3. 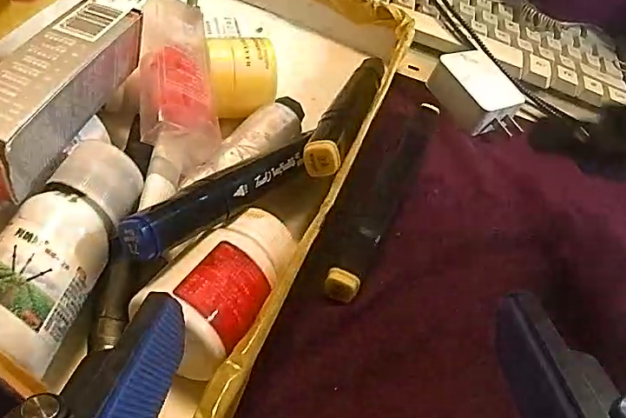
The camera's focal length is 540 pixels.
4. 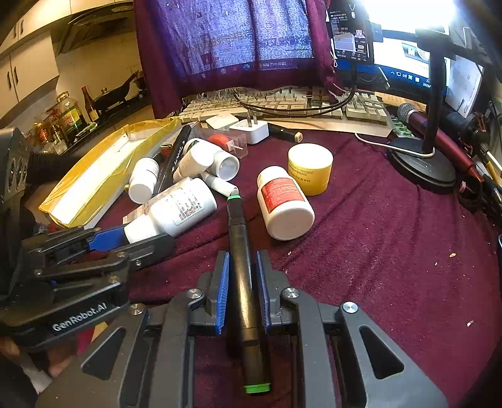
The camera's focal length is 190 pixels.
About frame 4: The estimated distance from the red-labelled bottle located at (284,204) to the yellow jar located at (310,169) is 4.8 cm.
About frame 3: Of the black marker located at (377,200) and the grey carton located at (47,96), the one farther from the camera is the black marker.
